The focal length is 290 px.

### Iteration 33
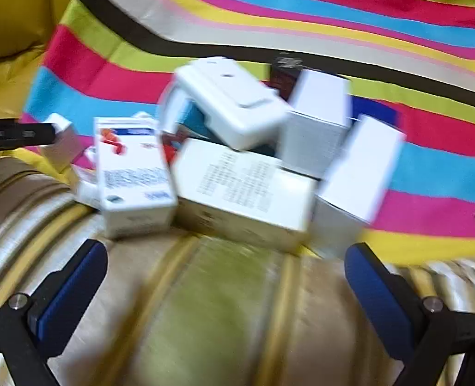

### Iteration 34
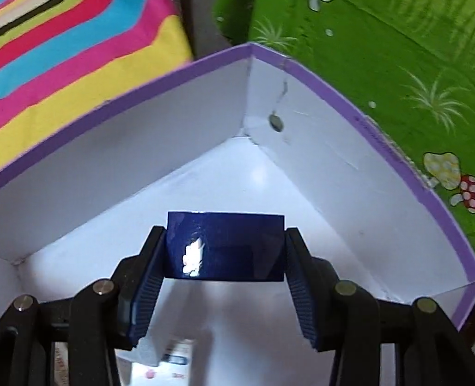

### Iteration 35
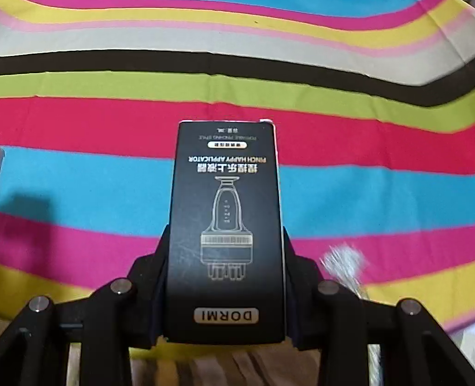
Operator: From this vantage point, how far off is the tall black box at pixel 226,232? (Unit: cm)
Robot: 9.3
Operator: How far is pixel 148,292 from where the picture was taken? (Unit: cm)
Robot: 8.0
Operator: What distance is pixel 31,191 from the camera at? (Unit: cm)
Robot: 18.3
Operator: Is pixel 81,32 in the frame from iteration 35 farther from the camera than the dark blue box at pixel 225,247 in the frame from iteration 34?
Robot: Yes
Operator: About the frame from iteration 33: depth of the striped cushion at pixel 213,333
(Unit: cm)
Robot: 12.0
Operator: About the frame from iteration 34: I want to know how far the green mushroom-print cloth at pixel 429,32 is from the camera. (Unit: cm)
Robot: 20.8
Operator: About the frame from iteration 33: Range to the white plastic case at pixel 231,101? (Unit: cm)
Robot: 19.0
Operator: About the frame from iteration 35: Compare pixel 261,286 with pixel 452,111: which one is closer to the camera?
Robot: pixel 261,286
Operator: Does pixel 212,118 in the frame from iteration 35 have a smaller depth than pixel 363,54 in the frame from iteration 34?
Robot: Yes
